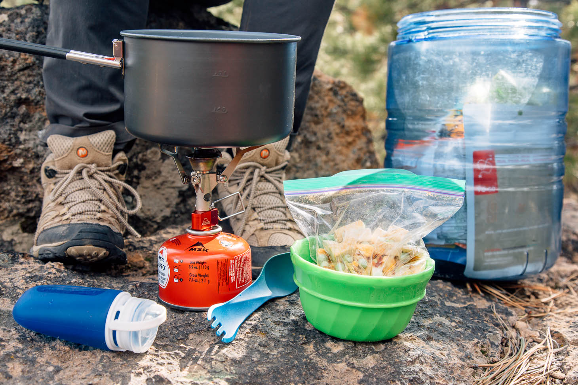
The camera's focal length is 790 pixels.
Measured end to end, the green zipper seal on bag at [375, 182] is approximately 17.6 centimeters.
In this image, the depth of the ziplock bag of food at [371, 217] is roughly 77.2 centimeters.
